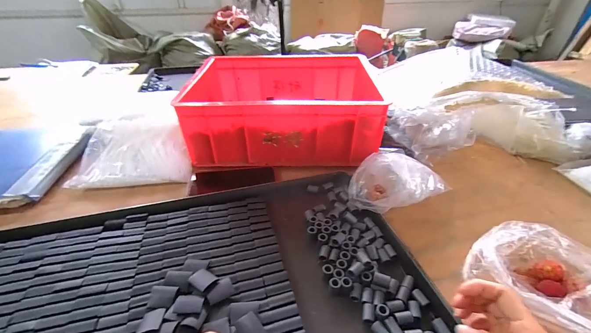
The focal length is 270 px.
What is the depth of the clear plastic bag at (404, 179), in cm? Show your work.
Endpoints: (349, 200), (437, 174)
True size ≈ 15.5 cm
Size in pixels = sqrt((437 - 349)^2 + (200 - 174)^2) = 92 px
Distance = focal length * true size / size in pixels = 270 * 15.5 / 92 = 45.5 cm
